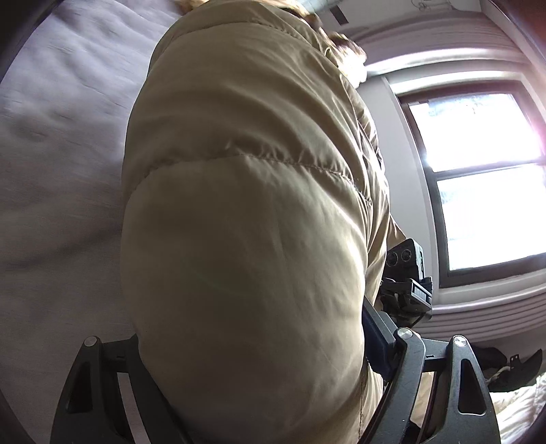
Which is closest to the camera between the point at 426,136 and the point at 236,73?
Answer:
The point at 236,73
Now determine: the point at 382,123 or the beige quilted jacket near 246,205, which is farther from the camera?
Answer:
The point at 382,123
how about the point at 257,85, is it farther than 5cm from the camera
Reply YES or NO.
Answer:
YES
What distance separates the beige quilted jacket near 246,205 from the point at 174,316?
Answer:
4.0cm
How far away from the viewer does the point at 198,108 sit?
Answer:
6.3cm
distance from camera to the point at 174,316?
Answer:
5.4cm
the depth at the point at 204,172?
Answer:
6.0cm
